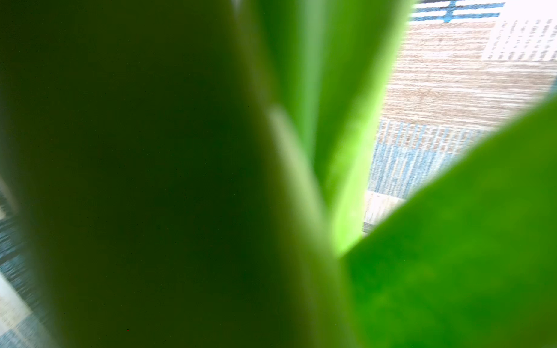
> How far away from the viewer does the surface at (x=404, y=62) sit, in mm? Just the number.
467
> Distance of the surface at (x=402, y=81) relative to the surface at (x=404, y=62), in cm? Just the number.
3.7
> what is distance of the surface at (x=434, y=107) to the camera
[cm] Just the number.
48.3
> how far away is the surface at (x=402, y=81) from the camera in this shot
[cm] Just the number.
48.3
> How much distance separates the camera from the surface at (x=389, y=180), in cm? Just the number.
59.2
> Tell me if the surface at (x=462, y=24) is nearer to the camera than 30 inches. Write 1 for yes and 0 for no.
1
